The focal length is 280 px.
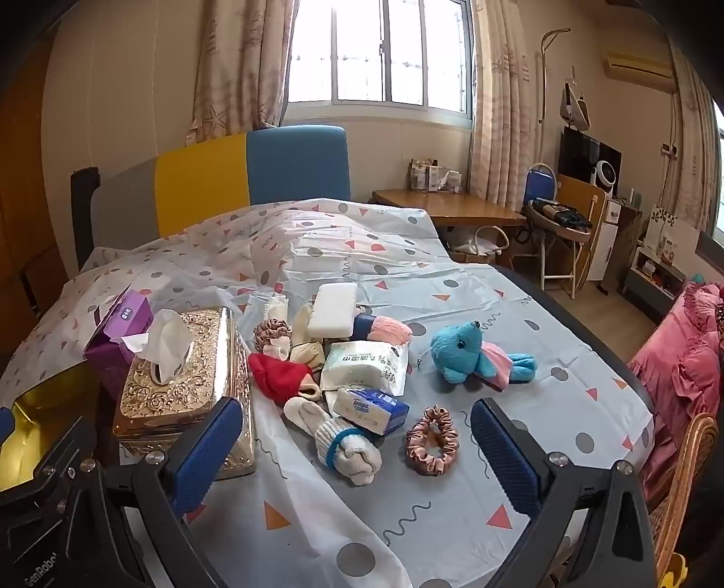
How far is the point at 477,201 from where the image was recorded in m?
1.19

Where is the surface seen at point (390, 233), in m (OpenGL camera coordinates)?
(0.104, 0.246, -0.796)

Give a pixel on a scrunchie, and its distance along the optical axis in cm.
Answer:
(430, 448), 25.8 cm

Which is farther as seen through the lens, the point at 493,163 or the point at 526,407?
the point at 493,163

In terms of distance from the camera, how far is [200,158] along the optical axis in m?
0.80

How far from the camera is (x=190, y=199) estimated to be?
0.83 m

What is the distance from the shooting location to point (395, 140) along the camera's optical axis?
1.20 metres

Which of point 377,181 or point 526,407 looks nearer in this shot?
point 526,407

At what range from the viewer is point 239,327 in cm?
41.8

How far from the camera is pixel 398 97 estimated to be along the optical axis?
1.13 m

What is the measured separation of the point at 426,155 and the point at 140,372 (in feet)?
4.97

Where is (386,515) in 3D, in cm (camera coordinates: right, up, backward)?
(2.7, -17.7, -19.9)

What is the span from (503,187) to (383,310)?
4.124ft

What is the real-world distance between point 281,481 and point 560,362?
1.365 feet

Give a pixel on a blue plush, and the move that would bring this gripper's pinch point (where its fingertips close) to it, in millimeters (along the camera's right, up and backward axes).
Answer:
(471, 355), offset (137, -11, -180)

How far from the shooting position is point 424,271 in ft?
1.90

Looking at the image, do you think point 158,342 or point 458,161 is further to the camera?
point 458,161

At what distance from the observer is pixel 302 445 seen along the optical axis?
0.26m

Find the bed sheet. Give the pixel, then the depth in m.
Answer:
[498, 299], 0.488 m

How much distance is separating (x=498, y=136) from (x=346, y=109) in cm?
78.3
